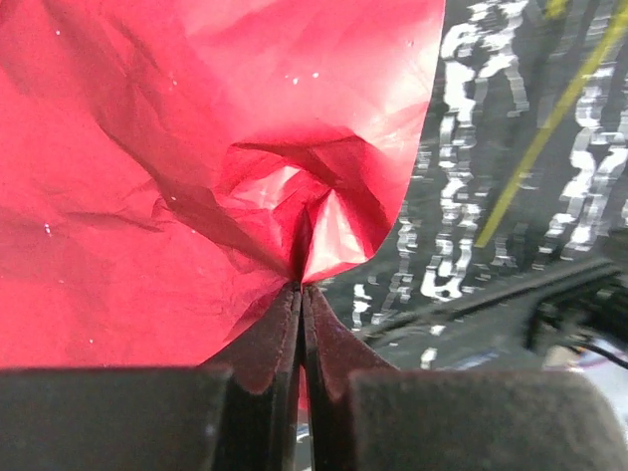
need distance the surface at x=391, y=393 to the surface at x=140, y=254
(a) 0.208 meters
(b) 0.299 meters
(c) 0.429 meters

a

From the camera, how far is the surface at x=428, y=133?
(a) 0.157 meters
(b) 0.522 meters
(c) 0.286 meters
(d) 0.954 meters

c

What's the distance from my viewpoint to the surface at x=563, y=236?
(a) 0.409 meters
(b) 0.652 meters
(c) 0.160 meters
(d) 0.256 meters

a

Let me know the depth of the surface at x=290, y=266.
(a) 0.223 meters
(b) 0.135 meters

b

